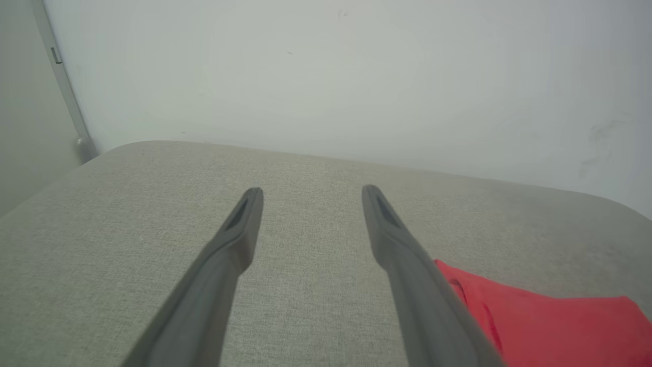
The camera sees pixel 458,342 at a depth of 52 mm.
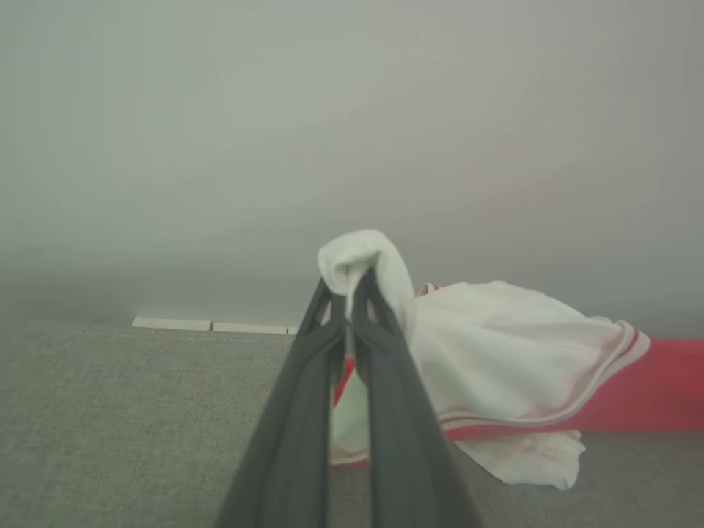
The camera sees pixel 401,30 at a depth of 238 mm.
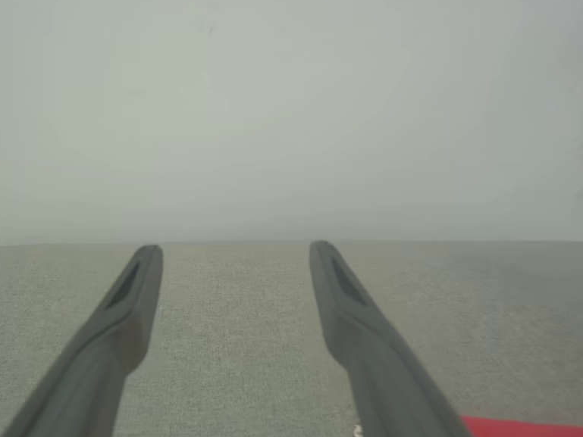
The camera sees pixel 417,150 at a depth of 674 mm.
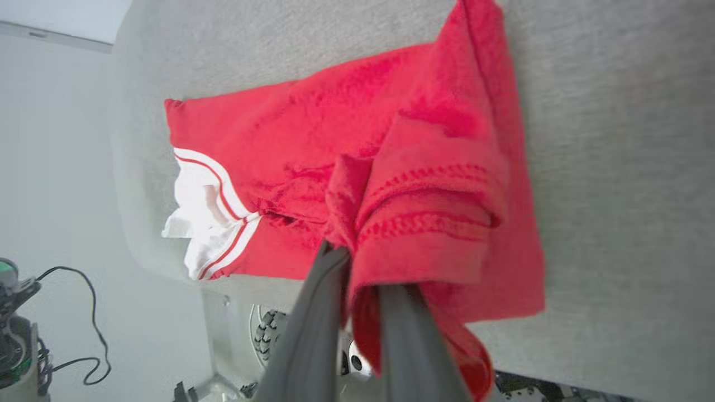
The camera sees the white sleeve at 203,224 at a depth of 273 mm.
